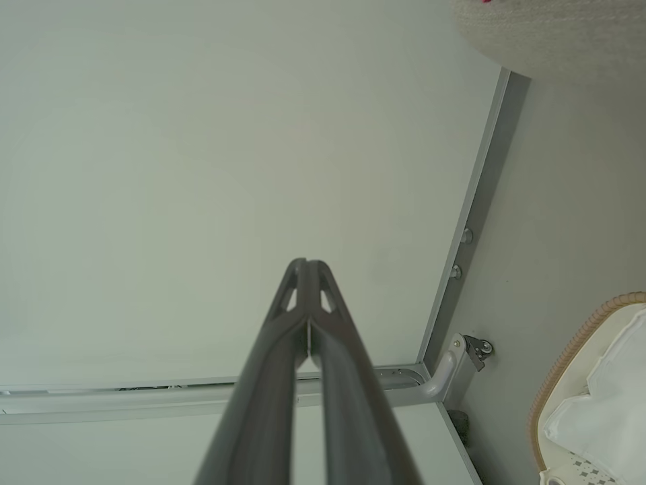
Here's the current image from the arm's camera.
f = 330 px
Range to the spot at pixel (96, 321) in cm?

71.9 cm

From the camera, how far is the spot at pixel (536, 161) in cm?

62.5 cm

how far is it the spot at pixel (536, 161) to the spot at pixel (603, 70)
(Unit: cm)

48.0 cm

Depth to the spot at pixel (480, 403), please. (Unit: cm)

80.1 cm

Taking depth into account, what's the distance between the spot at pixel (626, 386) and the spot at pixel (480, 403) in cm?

46.0 cm

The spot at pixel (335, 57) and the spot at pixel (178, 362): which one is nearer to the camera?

the spot at pixel (335, 57)

